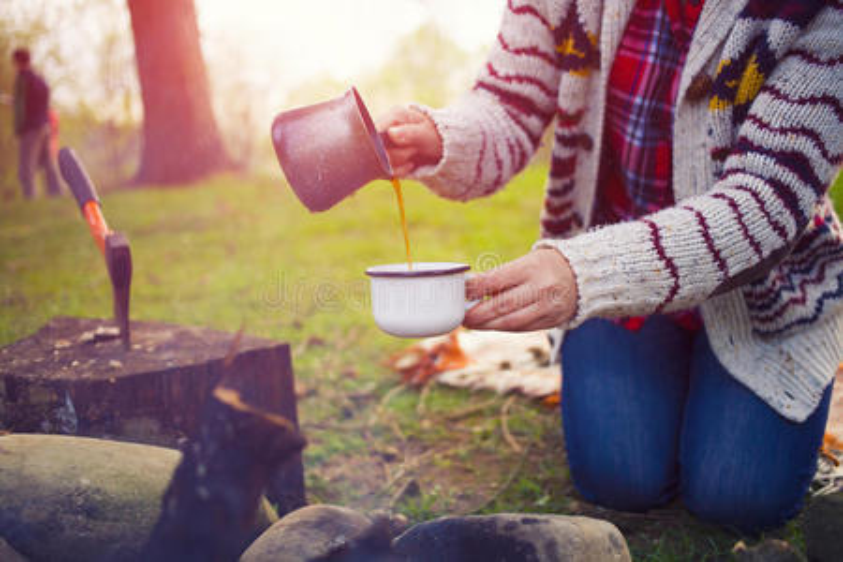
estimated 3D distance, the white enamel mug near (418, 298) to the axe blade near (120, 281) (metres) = 0.41
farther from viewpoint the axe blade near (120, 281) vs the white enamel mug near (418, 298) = axe blade
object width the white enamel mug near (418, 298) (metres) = 0.10
